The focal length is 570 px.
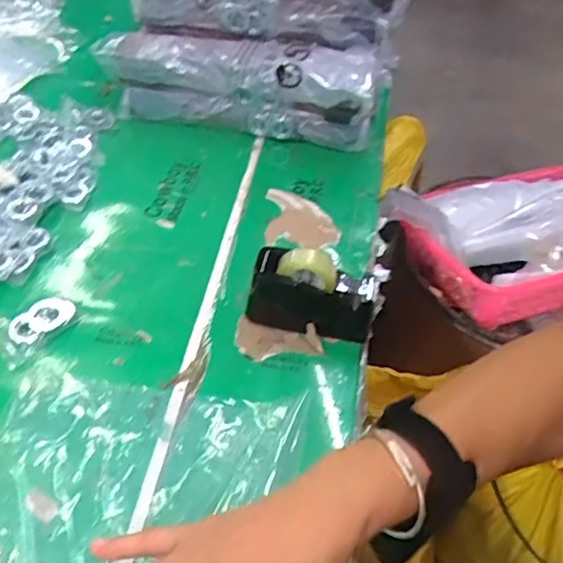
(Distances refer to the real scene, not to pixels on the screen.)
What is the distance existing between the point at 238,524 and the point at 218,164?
17.61 inches

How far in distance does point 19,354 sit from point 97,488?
0.150 meters

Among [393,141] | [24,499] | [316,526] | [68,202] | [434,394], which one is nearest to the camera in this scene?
[316,526]

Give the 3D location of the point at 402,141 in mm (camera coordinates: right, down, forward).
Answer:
(236, -275, 1123)

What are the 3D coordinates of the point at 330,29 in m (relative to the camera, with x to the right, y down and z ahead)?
(0.057, -0.294, 0.668)

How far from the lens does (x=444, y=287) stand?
81.4cm

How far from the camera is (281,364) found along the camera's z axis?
51.1 centimetres

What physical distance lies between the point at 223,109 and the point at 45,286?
30.2 centimetres

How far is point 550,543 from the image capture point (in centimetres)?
81.2

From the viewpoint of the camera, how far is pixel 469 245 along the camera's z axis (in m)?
0.797

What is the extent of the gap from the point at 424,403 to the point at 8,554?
0.968 ft

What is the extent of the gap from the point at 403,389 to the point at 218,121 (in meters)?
0.418

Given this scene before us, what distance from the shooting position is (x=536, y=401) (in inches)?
13.28

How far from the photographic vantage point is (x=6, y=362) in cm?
48.9

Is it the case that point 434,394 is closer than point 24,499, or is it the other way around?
point 434,394

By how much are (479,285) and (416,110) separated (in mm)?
1370

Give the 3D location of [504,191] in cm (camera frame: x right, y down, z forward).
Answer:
(32.5, -13.1, 83.8)

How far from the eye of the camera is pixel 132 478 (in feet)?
1.386

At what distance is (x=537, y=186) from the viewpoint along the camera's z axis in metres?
0.842

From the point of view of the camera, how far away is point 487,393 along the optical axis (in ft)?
1.137

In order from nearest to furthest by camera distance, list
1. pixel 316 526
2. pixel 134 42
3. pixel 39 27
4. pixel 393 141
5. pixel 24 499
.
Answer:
pixel 316 526
pixel 24 499
pixel 134 42
pixel 39 27
pixel 393 141

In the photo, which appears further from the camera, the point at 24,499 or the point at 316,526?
the point at 24,499

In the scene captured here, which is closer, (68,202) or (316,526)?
(316,526)
